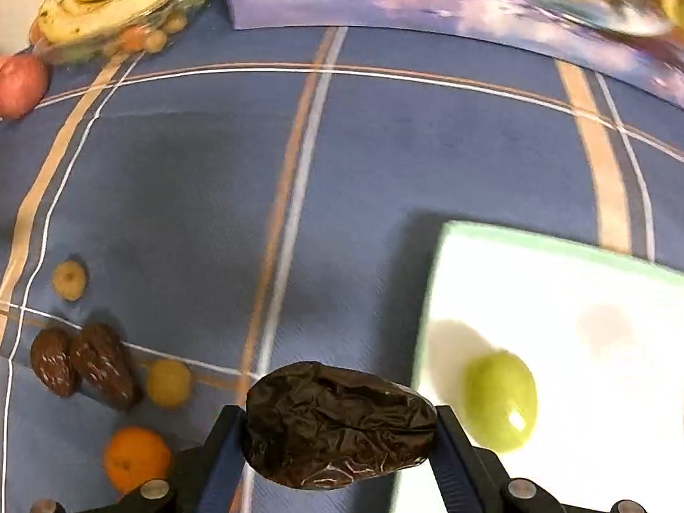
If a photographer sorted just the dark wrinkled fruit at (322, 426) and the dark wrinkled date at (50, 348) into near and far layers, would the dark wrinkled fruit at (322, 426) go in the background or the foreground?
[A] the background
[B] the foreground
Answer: B
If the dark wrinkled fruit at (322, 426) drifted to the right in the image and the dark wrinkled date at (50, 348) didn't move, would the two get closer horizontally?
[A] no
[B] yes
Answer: A
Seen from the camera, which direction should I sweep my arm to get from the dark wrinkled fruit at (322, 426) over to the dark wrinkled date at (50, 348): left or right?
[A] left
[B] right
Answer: A
